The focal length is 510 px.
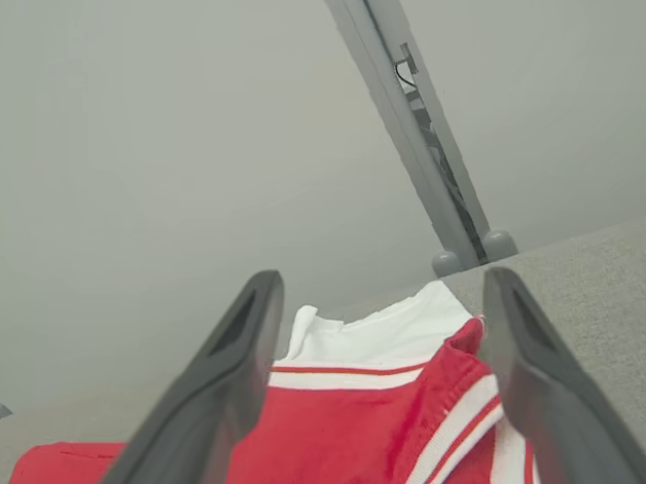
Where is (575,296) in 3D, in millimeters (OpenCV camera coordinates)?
(144, 31, 278)

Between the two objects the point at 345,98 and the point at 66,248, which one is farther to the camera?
the point at 66,248

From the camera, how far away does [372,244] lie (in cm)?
68.9

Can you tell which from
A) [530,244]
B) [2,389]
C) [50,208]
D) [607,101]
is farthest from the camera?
[2,389]

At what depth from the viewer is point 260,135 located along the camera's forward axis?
25.86 inches

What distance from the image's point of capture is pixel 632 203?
577 mm

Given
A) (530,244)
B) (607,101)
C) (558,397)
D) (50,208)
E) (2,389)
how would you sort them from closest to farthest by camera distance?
1. (558,397)
2. (607,101)
3. (530,244)
4. (50,208)
5. (2,389)

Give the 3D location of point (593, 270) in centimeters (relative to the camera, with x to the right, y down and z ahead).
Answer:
(16.3, 1.7, 29.2)

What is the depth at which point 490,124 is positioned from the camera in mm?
582

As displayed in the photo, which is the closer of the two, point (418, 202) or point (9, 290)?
point (418, 202)

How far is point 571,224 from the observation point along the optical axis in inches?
24.04

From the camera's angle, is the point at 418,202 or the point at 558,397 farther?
the point at 418,202

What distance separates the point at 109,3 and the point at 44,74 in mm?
143

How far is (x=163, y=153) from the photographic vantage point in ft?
2.316

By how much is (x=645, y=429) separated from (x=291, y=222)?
21.79 inches

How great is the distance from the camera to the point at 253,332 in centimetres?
9.1

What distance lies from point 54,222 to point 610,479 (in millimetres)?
873

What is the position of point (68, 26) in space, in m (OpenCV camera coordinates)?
(-0.314, -0.268, 0.654)

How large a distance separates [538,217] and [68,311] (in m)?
0.762

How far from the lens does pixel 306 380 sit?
288 millimetres

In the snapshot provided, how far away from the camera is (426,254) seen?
678 millimetres

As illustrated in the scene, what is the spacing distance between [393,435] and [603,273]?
0.159 m

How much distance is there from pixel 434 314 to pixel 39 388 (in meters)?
0.952
